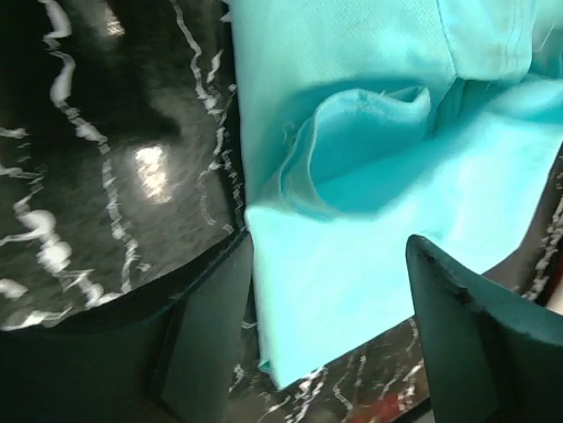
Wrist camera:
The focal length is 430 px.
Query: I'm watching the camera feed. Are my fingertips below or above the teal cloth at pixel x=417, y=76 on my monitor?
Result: In the shot, the fingertips are below the teal cloth at pixel x=417, y=76.
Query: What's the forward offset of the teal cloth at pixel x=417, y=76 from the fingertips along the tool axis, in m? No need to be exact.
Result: That'd be 0.08m.
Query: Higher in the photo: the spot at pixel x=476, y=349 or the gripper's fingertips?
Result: In the photo, the gripper's fingertips appear higher than the spot at pixel x=476, y=349.
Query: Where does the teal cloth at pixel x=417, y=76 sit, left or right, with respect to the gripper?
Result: Easy: right.
